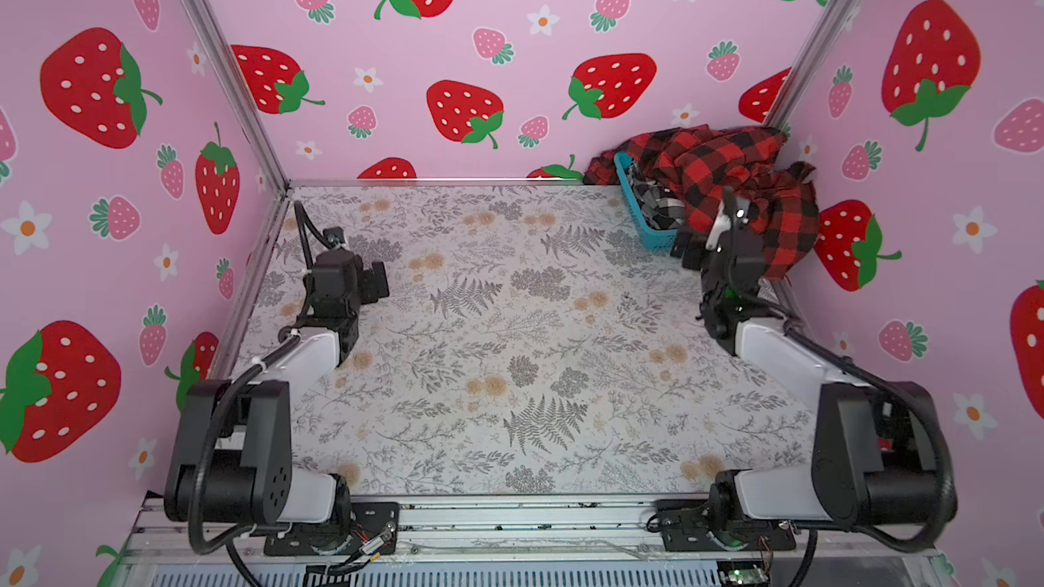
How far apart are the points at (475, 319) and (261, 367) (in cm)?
53.7
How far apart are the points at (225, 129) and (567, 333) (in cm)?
81.6
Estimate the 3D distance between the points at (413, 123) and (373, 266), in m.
0.423
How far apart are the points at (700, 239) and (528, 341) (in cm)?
37.7
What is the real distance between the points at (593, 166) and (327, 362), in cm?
82.2
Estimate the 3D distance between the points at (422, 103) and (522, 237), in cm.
38.2
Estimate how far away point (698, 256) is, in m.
0.811
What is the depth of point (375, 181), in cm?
126.5
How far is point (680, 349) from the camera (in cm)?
94.7
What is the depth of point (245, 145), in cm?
112.6
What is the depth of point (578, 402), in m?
0.885
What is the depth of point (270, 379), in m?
0.490
